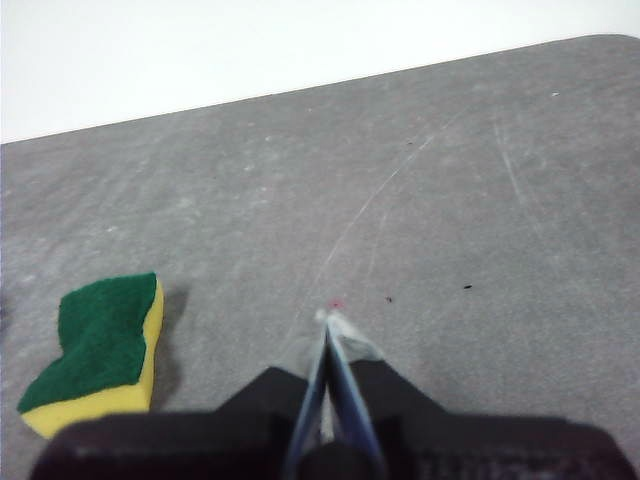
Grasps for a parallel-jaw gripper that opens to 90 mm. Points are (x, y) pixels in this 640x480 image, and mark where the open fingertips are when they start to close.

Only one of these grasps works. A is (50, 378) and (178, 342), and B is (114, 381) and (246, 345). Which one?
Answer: A

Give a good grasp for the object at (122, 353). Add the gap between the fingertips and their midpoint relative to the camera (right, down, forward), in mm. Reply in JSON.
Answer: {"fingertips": [[54, 350], [181, 317]], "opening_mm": 87, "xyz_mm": [-143, 65, 309]}

